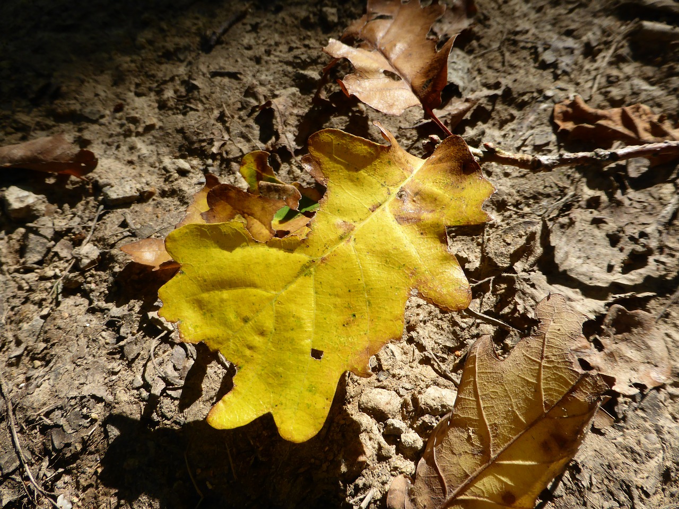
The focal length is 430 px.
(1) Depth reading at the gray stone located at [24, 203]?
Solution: ~13.2 centimetres.
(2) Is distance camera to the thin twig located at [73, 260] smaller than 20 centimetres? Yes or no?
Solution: Yes.
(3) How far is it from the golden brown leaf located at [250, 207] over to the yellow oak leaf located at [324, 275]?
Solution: ~3.2 centimetres.
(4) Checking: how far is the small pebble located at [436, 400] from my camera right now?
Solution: ~11.0 centimetres.
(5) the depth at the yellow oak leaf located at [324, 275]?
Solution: ~10.2 centimetres.
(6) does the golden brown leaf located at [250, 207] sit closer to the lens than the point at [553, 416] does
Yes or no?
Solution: No.
